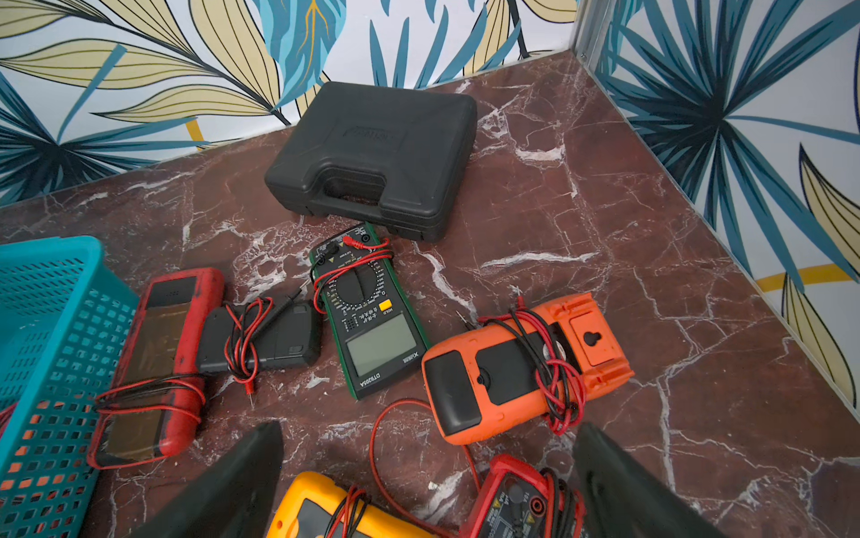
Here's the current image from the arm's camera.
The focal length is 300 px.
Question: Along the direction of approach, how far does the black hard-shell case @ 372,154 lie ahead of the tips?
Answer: In the pointing direction, the distance still to close between the jaws and the black hard-shell case @ 372,154 is 318 millimeters.

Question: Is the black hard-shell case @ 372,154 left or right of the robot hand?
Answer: To bring the tool in line with the black hard-shell case @ 372,154, nudge it left.

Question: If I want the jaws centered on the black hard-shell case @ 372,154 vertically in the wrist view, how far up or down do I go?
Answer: In the tool frame, the up-or-down offset from the tool line to the black hard-shell case @ 372,154 is 37 millimeters up.

